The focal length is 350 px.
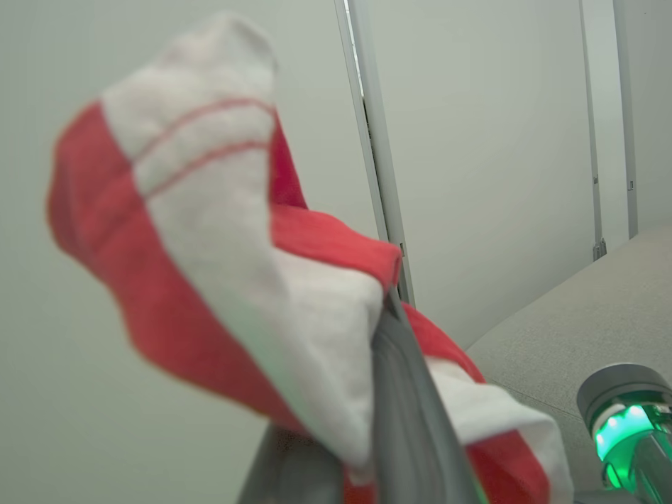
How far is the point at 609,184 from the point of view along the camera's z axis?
1202 mm

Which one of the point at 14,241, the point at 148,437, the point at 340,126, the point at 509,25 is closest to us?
the point at 14,241

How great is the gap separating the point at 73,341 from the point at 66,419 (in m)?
0.116

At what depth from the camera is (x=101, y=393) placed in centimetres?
54.5

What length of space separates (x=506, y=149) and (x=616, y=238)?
66.3cm

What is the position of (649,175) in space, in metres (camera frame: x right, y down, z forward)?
(1.075, -0.261, 1.068)

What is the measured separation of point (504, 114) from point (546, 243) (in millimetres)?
497

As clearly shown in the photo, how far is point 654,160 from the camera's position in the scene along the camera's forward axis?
40.96 inches

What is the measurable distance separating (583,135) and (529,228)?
49.9 cm

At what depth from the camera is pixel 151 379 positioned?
577 mm

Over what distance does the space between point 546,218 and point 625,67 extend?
1.821 feet

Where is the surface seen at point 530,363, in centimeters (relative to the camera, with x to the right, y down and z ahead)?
(30.4, 17.6, 51.9)

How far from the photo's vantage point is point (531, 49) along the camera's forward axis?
1008mm

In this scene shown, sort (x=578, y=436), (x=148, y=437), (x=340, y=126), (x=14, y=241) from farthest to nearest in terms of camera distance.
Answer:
(x=340, y=126)
(x=148, y=437)
(x=14, y=241)
(x=578, y=436)

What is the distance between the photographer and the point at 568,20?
110.2 centimetres

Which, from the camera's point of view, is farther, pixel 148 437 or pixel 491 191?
pixel 491 191

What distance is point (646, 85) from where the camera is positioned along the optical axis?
0.985 metres

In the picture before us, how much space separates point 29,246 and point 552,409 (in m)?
0.737

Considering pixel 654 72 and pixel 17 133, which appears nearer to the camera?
pixel 17 133

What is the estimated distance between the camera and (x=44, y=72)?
0.472 m

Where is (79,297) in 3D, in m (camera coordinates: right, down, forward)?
(-0.365, 0.064, 0.520)

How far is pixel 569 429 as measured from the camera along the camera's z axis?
1.357 feet

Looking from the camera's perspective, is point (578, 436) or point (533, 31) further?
point (533, 31)
